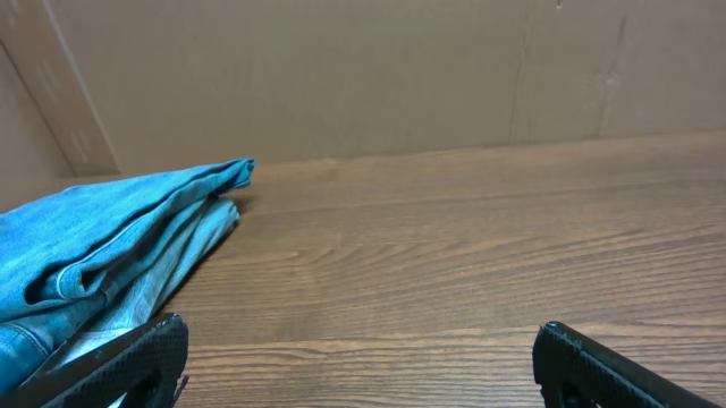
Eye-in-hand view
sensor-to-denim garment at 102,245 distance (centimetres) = 28.1
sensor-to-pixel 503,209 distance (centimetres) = 44.7
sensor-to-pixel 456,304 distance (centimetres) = 32.3
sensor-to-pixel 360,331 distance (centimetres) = 30.5
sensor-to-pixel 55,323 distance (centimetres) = 24.1
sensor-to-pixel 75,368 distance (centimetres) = 6.3
